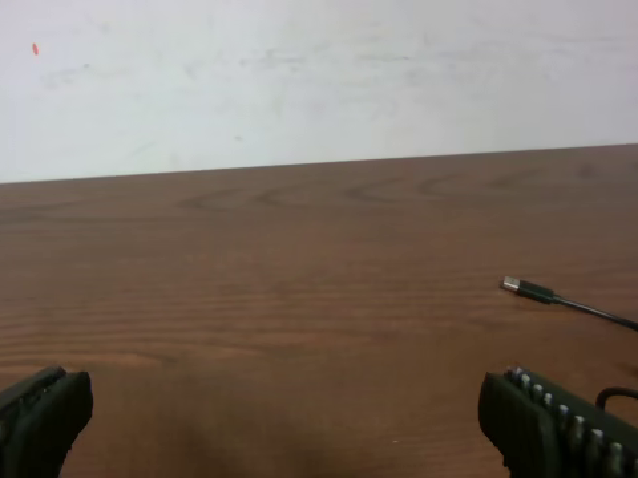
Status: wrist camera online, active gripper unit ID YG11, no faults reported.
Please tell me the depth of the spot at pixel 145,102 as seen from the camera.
0.536 metres.
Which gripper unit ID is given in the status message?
The gripper unit ID given is YG11.
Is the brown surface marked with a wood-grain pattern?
Yes, the brown surface has a wood-grain pattern.
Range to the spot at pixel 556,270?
0.419 metres.
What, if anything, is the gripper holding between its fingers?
Nothing.
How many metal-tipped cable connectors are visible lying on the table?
There is one metal-tipped cable connector visible.
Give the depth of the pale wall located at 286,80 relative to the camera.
0.557 metres.
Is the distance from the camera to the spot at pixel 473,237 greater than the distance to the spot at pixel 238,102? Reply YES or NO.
NO.
